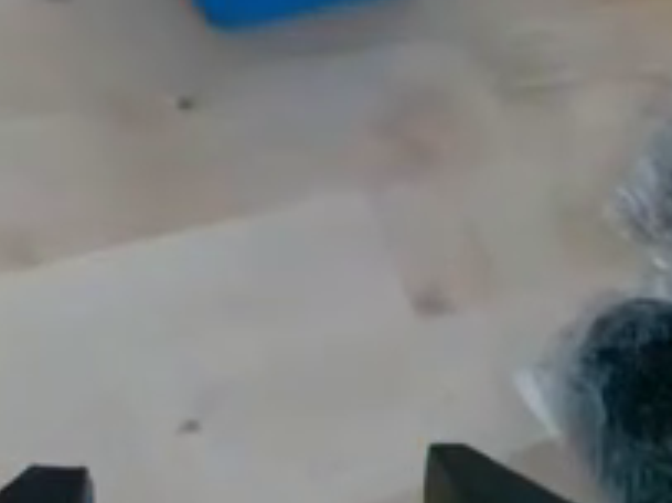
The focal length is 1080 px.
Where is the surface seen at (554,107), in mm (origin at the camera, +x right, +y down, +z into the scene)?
(75, -50, 398)

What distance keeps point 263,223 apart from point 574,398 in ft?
0.376

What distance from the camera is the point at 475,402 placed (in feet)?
1.120

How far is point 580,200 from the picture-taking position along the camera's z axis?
0.388 meters

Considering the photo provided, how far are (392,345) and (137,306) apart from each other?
8.1 cm

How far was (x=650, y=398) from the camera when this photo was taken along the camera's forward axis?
36.7 centimetres

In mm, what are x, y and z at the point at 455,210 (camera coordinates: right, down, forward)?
(37, -13, 364)

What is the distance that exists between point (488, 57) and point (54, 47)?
0.155m

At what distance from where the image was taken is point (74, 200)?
307 mm

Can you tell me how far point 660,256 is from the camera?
0.394 meters

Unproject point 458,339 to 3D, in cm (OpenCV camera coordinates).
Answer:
(3.7, 2.8, 34.7)

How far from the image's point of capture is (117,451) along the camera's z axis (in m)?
0.287

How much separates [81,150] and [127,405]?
0.256 ft

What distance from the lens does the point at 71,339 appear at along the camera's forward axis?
0.959ft

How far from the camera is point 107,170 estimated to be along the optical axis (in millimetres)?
315

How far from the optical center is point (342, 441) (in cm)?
31.7

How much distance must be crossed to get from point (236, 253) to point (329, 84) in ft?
0.235

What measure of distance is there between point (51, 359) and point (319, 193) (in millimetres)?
103

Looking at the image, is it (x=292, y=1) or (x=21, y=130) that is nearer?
(x=21, y=130)
